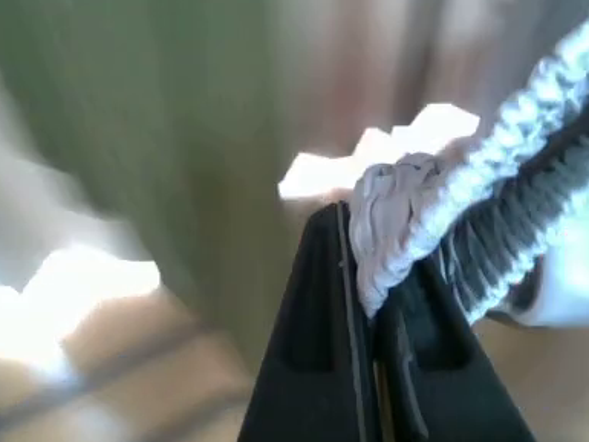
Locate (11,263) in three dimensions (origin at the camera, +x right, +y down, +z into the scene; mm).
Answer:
(-460, 70, 836)

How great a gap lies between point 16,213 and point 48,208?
4.6 cm

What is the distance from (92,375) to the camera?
0.863m

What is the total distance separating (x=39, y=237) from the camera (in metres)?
0.848

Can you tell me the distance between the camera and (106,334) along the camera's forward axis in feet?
2.980

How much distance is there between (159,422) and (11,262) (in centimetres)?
35.5

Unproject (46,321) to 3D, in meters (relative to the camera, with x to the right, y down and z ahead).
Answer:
(-0.448, 0.183, 0.924)

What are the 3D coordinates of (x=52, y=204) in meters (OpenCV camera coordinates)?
(-0.388, -0.027, 0.830)

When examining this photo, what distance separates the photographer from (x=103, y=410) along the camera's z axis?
826mm

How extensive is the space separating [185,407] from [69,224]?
0.372 metres

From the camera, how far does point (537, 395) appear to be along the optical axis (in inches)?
33.17

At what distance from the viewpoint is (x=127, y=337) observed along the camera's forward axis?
90.4 centimetres

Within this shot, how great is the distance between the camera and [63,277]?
942 millimetres

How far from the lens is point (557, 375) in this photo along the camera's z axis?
0.866 metres

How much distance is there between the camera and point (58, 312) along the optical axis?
93.4cm
